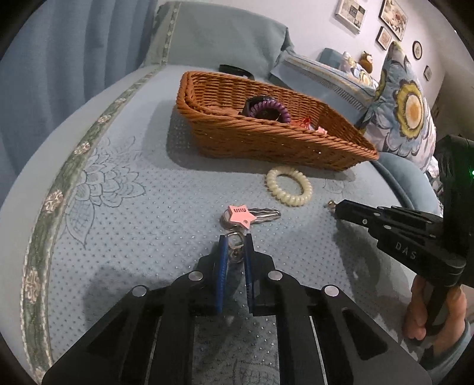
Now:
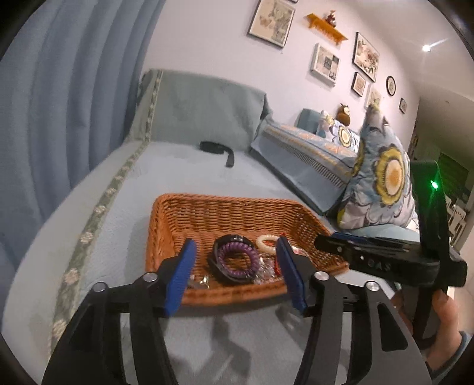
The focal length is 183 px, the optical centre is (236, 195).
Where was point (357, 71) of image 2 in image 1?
[383, 26]
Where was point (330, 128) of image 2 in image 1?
[352, 69]
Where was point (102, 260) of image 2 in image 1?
[119, 130]
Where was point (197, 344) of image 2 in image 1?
[222, 197]
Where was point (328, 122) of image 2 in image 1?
[350, 63]
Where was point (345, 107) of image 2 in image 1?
[368, 55]
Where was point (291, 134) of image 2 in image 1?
[312, 63]
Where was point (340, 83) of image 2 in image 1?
[365, 32]
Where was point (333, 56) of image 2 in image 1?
[359, 7]
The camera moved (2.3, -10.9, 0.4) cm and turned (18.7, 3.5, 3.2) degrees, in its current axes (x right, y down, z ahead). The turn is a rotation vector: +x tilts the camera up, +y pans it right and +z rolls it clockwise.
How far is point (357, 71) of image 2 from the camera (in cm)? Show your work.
In image 1: (383, 26)
Lens distortion: too large to triangulate
Depth ≈ 125.4 cm
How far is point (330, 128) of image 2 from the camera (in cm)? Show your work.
In image 1: (352, 69)
Lens distortion: too large to triangulate
Depth ≈ 116.4 cm
